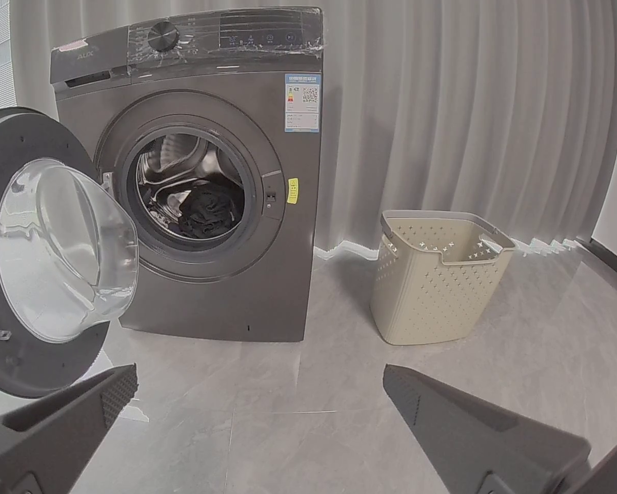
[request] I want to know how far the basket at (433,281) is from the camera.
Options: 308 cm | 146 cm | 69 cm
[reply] 69 cm
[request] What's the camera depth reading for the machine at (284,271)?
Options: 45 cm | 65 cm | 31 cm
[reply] 65 cm
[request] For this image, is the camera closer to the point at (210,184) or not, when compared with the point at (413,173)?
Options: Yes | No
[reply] Yes
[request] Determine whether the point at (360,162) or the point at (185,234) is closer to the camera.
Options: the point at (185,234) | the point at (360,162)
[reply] the point at (185,234)
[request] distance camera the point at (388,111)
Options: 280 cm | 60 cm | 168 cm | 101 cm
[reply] 101 cm
